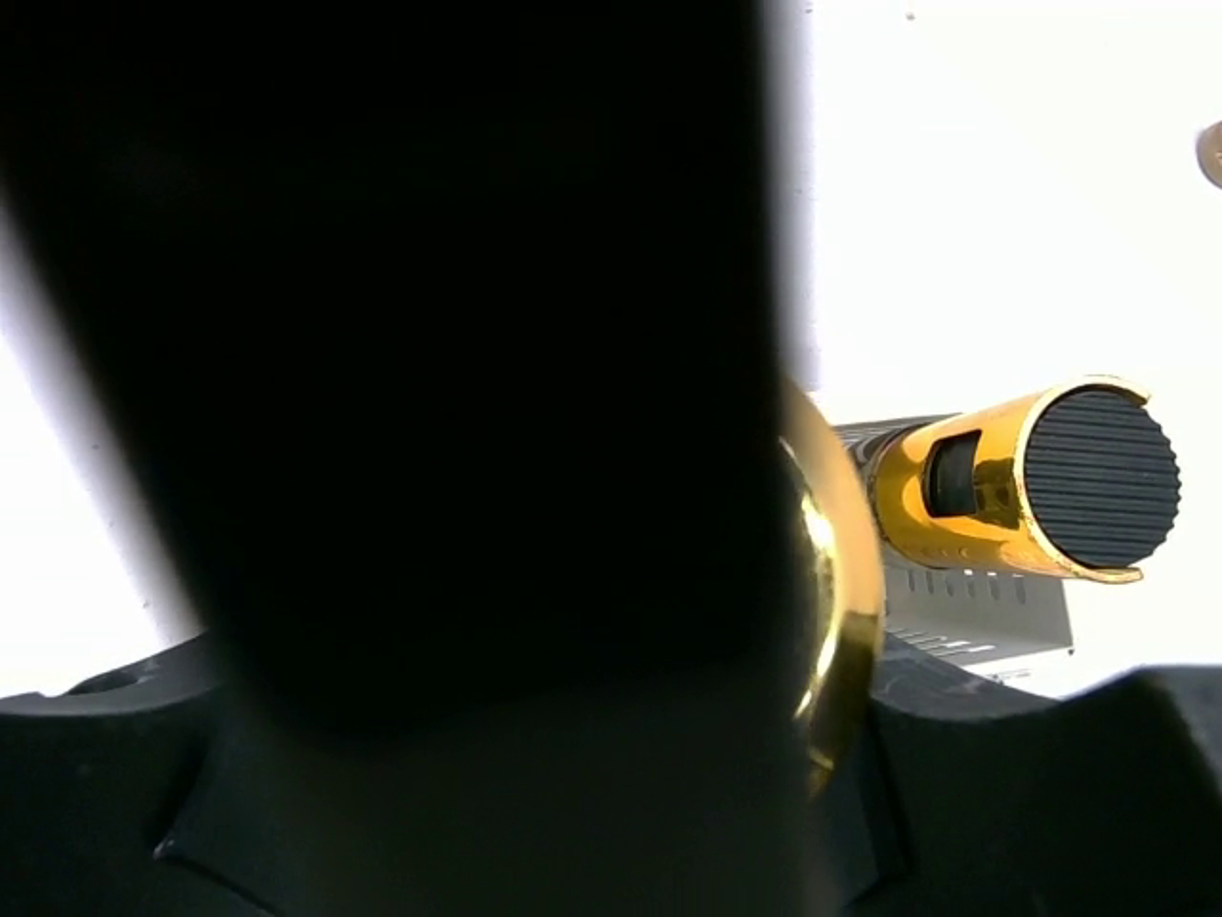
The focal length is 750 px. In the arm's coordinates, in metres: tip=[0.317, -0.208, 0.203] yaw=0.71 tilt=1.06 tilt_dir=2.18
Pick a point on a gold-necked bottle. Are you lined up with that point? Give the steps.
Gold-necked bottle: pixel (1012, 484)
Where the gripper would land, going straight down: (513, 572)
Offset right in the image ≈ 0.088 m
Offset up in the image ≈ 0.014 m
Image right, in the arm's axes = (cos(yaw), sin(yaw)) = (cos(0.71), sin(0.71)) = (0.758, 0.652)
Image up, in the arm's axes = (-sin(yaw), cos(yaw)) = (-0.652, 0.758)
Move = offset right × image right + offset up × image up = 0.088 × (0.758, 0.652) + 0.014 × (-0.652, 0.758) = (0.058, 0.068) m
New position = tip + move = (0.317, -0.208) + (0.058, 0.068) = (0.375, -0.140) m
Distance to move = √(0.058² + 0.068²) = 0.089 m
Lined up (within 0.02 m)? 0.089 ≥ 0.02, so no
